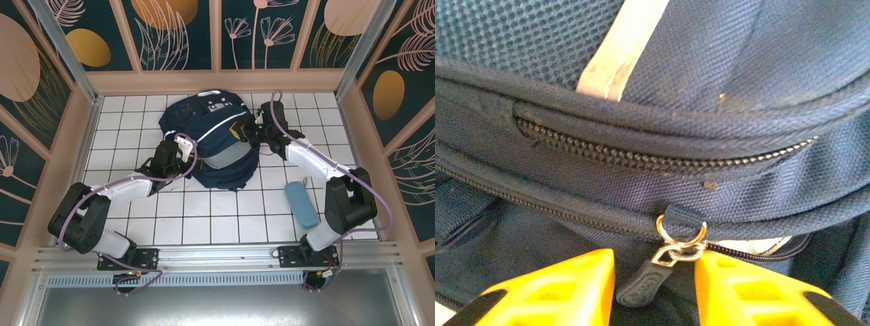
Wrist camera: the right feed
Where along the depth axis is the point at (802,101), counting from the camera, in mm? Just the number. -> 62
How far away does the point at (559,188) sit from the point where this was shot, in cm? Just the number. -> 8.5
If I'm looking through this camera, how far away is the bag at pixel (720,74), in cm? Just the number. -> 6.5
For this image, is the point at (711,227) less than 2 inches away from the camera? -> No
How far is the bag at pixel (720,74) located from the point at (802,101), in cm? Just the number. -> 2.0
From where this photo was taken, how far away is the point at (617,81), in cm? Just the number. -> 6.5
